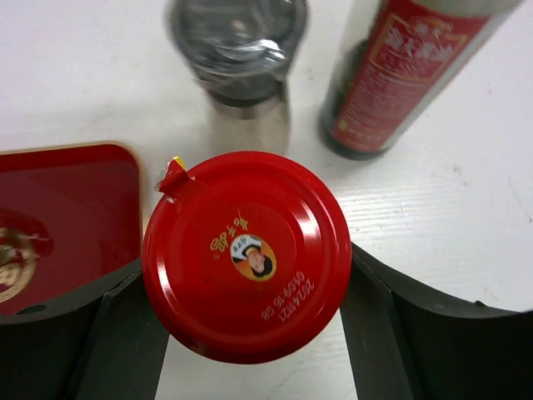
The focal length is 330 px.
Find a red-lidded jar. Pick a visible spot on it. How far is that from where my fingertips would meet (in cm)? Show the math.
Where the fingertips would meet: at (256, 245), depth ~ 14.9 cm
Red-lidded jar: at (246, 254), depth ~ 9.6 cm
Forward = object depth - fingertip depth = 9.6 - 14.9 = -5.3 cm
Right of the fingertips ~ -0.1 cm
Down from the fingertips ~ -0.4 cm
Distance = sqrt(forward**2 + right**2 + down**2) = sqrt((-5.3)**2 + (-0.1)**2 + (-0.4)**2) = 5.3 cm
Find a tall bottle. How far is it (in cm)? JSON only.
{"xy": [405, 47], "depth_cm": 13.6}
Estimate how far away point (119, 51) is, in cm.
28.6
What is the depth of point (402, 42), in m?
0.134
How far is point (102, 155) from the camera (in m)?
0.251
